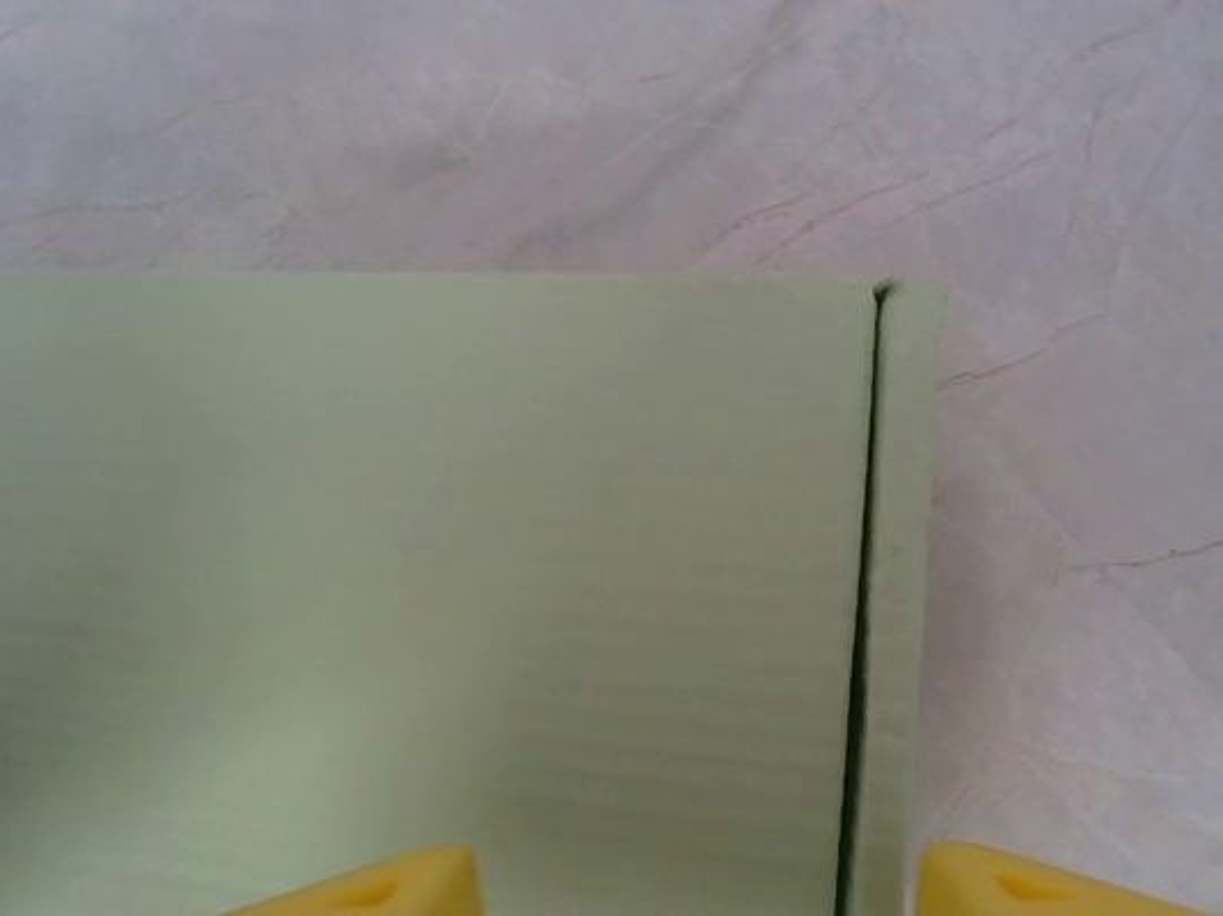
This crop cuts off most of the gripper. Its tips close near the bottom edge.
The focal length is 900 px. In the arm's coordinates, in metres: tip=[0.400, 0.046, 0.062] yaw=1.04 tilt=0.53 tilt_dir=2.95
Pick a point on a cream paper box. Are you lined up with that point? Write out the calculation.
Cream paper box: at (353, 571)
Going straight down, the gripper lands at: (696, 889)
Offset right in the picture ≈ -0.041 m
Offset up in the picture ≈ 0.034 m
Picture right, in the arm's axes = (cos(yaw), sin(yaw)) = (cos(1.04), sin(1.04)) = (0.506, 0.862)
Picture up, in the arm's axes = (-sin(yaw), cos(yaw)) = (-0.862, 0.506)
Move = offset right · picture right + offset up · picture up = -0.041 · (0.506, 0.862) + 0.034 · (-0.862, 0.506) = (-0.050, -0.018) m
Target = tip + move = (0.400, 0.046) + (-0.050, -0.018) = (0.350, 0.028) m
Distance to move = √((-0.050)² + (-0.018)²) = 0.053 m
Lined up (within 0.02 m)? 0.053 ≥ 0.02, so no
